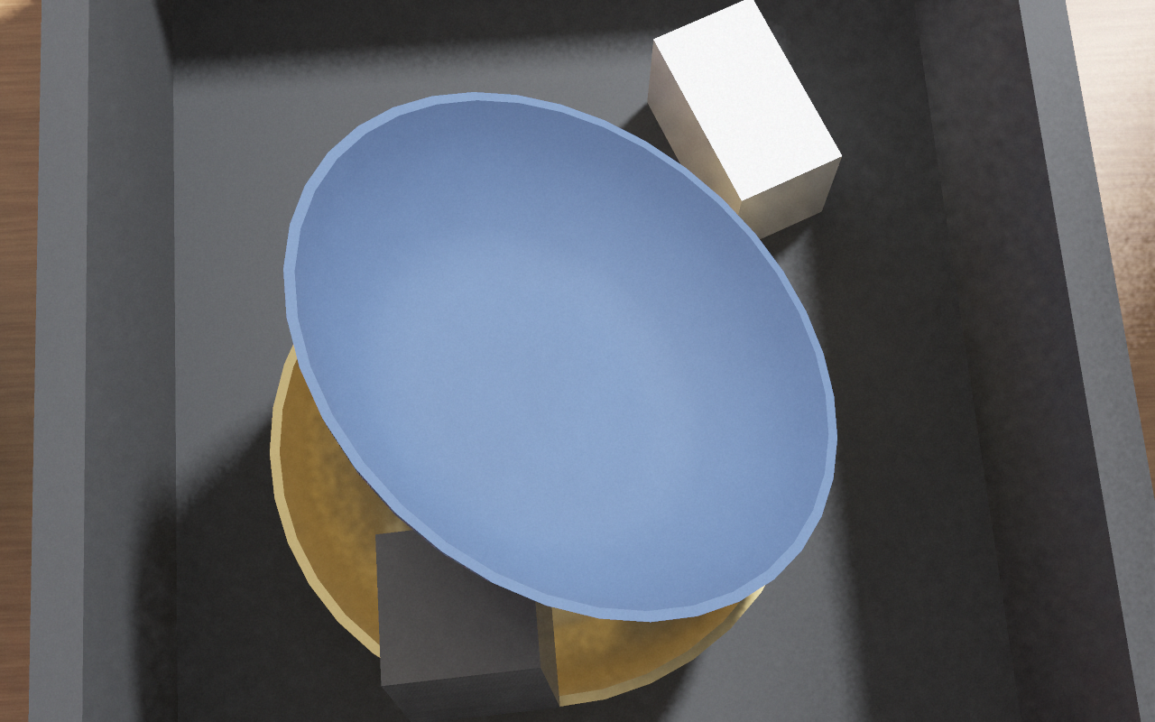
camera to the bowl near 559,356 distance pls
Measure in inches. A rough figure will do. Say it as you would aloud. Twenty inches.
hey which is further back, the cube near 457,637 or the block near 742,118 The block.
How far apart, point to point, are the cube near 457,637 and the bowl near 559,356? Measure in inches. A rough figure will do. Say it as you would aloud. Four inches.
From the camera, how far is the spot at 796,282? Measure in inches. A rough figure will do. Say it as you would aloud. Twenty-four inches.
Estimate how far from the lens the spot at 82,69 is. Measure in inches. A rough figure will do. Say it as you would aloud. Twenty inches.
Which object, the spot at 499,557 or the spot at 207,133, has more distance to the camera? The spot at 207,133.
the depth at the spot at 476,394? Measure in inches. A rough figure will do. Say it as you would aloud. Nineteen inches.
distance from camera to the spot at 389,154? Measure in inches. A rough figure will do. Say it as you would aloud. Nineteen inches.
